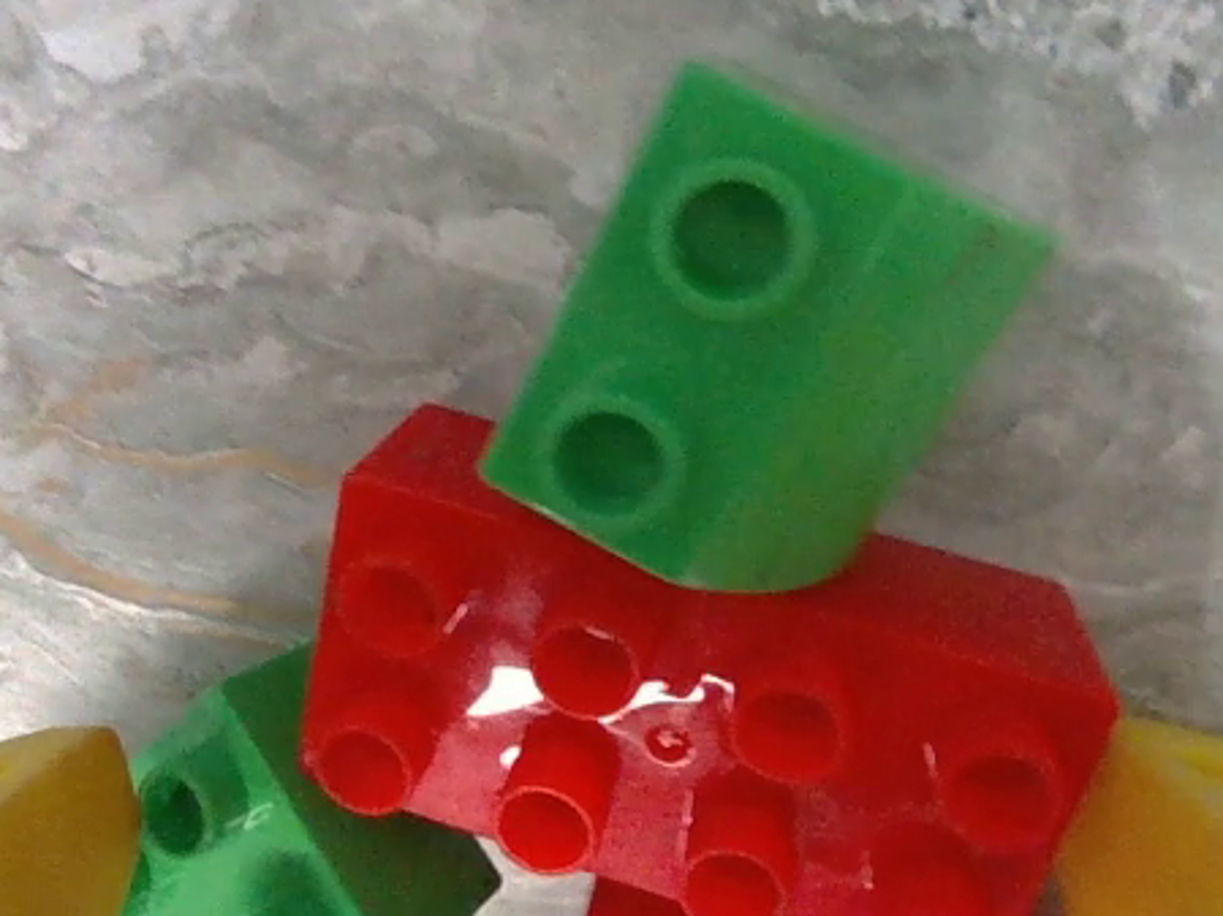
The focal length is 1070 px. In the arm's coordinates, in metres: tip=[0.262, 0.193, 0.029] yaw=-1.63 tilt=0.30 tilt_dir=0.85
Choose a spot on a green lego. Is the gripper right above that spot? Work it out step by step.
Green lego: at (278, 909)
Where the gripper would land: (591, 775)
Offset right in the picture ~ -0.030 m
Offset up in the picture ~ -0.016 m
Picture right, in the arm's axes = (cos(yaw), sin(yaw)) = (cos(-1.63), sin(-1.63)) = (-0.059, -0.998)
Picture up, in the arm's axes = (-sin(yaw), cos(yaw)) = (0.998, -0.059)
Move = offset right * picture right + offset up * picture up = -0.030 * (-0.059, -0.998) + (-0.016) * (0.998, -0.059) = (-0.014, 0.031) m
Target = tip + move = (0.262, 0.193) + (-0.014, 0.031) = (0.248, 0.224) m
Length of the move = sqrt((-0.014)**2 + 0.031**2) = 0.034 m
Lined up (within 0.02 m)? 0.034 >= 0.02, so no
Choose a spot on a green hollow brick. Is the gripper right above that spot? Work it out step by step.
Green hollow brick: at (784, 305)
Where the gripper would land: (591, 775)
Offset right in the picture ~ 0.015 m
Offset up in the picture ~ 0.045 m
Picture right, in the arm's axes = (cos(yaw), sin(yaw)) = (cos(-1.63), sin(-1.63)) = (-0.059, -0.998)
Picture up, in the arm's axes = (-sin(yaw), cos(yaw)) = (0.998, -0.059)
Move = offset right * picture right + offset up * picture up = 0.015 * (-0.059, -0.998) + 0.045 * (0.998, -0.059) = (0.044, -0.018) m
Target = tip + move = (0.262, 0.193) + (0.044, -0.018) = (0.306, 0.175) m
Length of the move = sqrt(0.044**2 + (-0.018)**2) = 0.048 m
Lined up (within 0.02 m)? 0.048 >= 0.02, so no
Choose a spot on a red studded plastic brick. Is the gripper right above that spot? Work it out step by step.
Red studded plastic brick: at (843, 765)
Where the gripper would land: (591, 775)
Offset right in the picture ~ 0.021 m
Offset up in the picture ~ 0.007 m
Picture right, in the arm's axes = (cos(yaw), sin(yaw)) = (cos(-1.63), sin(-1.63)) = (-0.059, -0.998)
Picture up, in the arm's axes = (-sin(yaw), cos(yaw)) = (0.998, -0.059)
Move = offset right * picture right + offset up * picture up = 0.021 * (-0.059, -0.998) + 0.007 * (0.998, -0.059) = (0.006, -0.021) m
Target = tip + move = (0.262, 0.193) + (0.006, -0.021) = (0.268, 0.172) m
Length of the move = sqrt(0.006**2 + (-0.021)**2) = 0.022 m
Lined up (within 0.02 m)? 0.022 >= 0.02, so no
